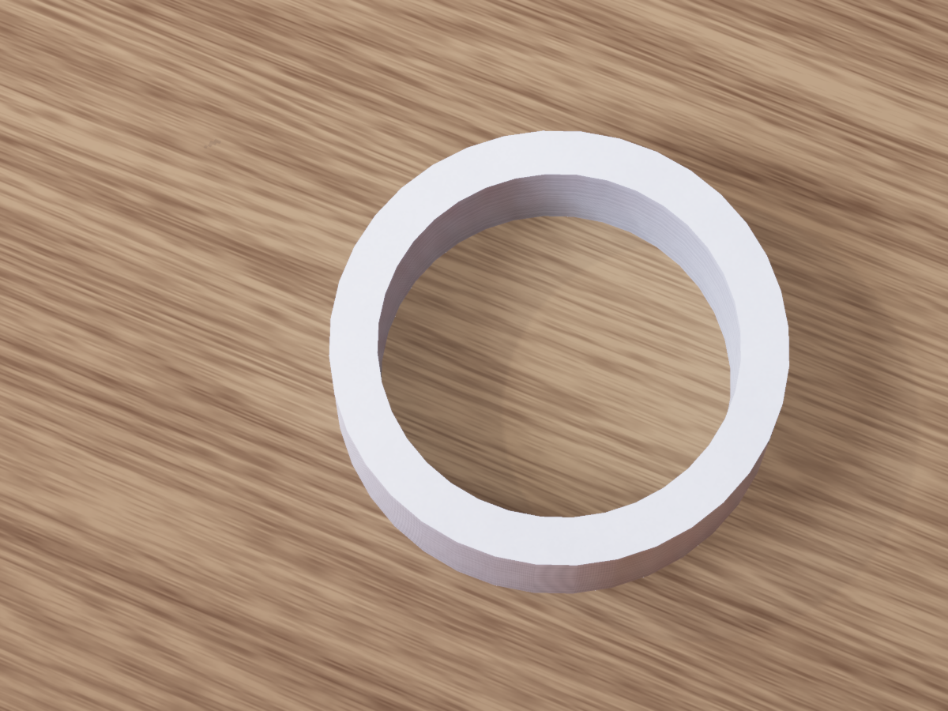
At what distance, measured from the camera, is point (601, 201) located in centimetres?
58.2

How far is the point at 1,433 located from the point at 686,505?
14.9 cm

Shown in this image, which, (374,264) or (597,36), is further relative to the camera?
(597,36)

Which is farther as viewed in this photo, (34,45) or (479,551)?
(34,45)

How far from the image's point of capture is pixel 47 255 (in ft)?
1.938

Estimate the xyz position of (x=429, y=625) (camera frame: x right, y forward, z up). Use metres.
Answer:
(-0.009, 0.564, -0.057)

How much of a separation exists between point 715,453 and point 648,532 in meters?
0.022

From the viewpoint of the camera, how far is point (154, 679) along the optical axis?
560 millimetres

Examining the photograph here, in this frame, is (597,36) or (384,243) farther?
(597,36)

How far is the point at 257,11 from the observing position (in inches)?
24.01

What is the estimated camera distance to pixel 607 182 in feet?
1.875

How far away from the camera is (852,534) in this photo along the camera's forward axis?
0.570 metres

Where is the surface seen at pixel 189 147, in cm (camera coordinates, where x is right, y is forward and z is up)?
(-6.4, 59.9, 4.7)

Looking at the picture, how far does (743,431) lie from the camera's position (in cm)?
55.2

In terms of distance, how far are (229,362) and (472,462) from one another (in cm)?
5.7

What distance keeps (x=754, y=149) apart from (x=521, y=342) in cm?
7.0

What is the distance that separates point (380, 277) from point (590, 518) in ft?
0.224

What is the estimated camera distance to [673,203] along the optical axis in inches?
22.39

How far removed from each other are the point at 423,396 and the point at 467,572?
0.135 feet

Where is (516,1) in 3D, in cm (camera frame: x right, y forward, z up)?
(1.0, 61.1, 8.1)

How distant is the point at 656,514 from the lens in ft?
1.793
